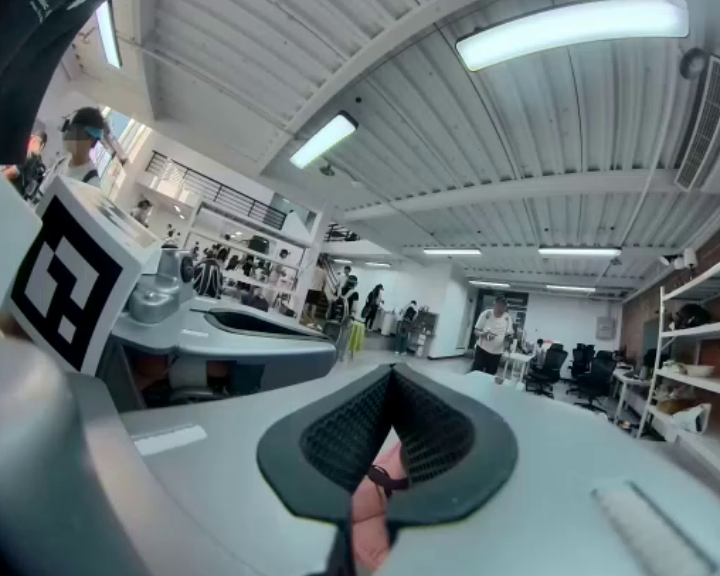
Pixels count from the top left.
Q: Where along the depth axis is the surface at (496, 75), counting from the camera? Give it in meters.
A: 0.890 m.
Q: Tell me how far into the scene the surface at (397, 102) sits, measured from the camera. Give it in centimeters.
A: About 148.9 cm.
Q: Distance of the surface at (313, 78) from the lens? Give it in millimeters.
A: About 1419 mm.
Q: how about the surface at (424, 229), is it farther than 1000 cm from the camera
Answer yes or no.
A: No
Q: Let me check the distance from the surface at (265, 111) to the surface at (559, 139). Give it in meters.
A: Around 3.130 m.
